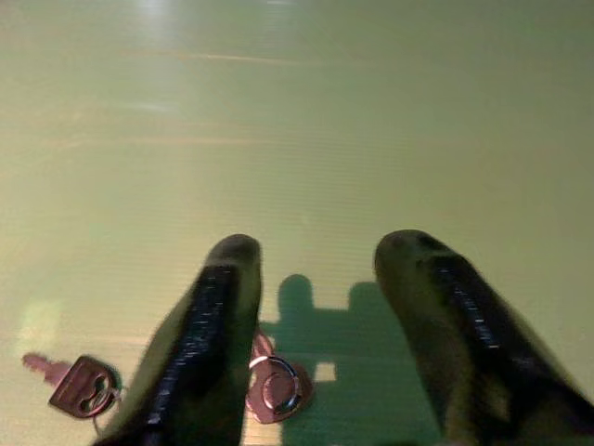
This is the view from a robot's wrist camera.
depth at the spot at pixel <354, 203>: 19.0 cm
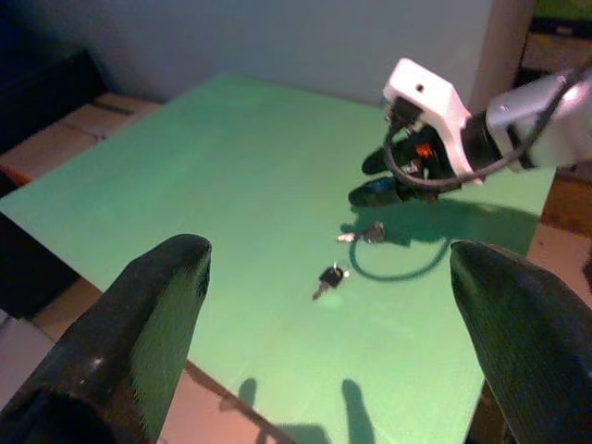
depth at the black-headed key at <330, 277>: 37.9 cm
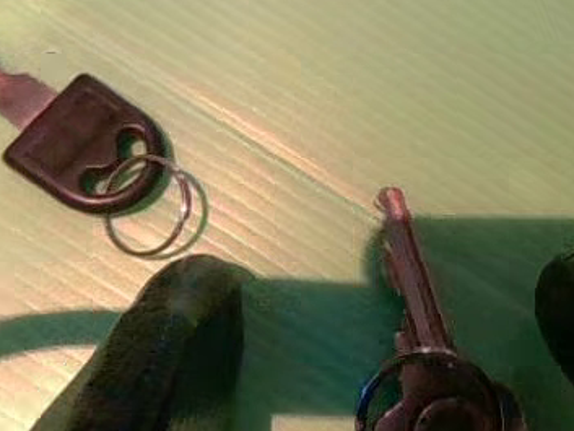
depth at the spot at pixel <69, 423>: 6.7 cm
